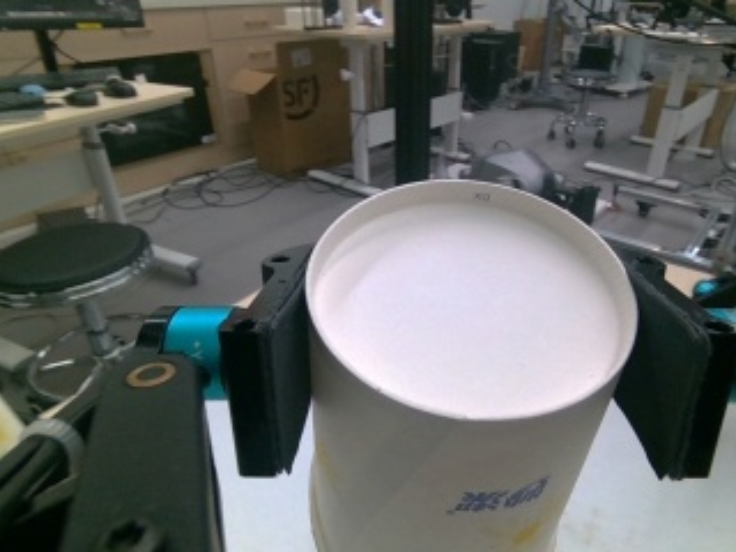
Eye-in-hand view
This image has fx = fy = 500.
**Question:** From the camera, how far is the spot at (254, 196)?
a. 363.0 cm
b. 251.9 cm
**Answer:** b. 251.9 cm

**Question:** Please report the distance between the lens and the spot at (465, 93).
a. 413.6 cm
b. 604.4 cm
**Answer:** a. 413.6 cm

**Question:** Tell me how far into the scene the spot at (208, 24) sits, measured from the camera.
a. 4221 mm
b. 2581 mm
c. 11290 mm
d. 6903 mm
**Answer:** b. 2581 mm

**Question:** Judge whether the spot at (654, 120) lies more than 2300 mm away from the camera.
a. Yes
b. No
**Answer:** a. Yes

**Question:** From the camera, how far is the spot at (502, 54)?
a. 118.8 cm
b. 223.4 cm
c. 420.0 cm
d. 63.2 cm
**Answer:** c. 420.0 cm

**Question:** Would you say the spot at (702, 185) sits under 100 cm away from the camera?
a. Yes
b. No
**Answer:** b. No

